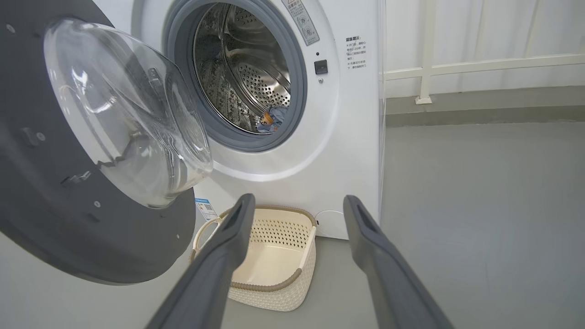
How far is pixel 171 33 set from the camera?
16.86 inches

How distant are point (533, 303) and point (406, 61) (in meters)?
0.959

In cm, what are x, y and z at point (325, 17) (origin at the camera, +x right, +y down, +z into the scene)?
(5.0, -21.7, 32.7)

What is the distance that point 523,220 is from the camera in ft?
1.731

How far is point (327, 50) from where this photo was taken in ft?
1.175

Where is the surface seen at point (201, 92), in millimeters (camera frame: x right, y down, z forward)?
(-222, -178, 552)

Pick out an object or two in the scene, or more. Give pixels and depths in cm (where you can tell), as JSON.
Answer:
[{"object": "basket", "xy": [274, 283]}, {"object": "pale curtain", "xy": [454, 36], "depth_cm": 91.7}, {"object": "machine", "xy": [351, 136], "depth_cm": 41.0}]

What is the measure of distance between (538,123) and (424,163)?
1.846 ft

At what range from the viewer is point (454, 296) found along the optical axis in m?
0.428

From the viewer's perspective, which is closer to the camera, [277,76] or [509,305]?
[509,305]

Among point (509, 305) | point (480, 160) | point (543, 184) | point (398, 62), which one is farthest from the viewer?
point (398, 62)

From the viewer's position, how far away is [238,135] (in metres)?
0.559

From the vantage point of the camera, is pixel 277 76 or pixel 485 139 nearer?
pixel 277 76

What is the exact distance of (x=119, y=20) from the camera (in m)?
0.430

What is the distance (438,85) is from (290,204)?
1020mm

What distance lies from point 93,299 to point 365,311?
2.461 feet

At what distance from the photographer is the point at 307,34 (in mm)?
357

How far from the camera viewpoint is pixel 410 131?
103.9cm
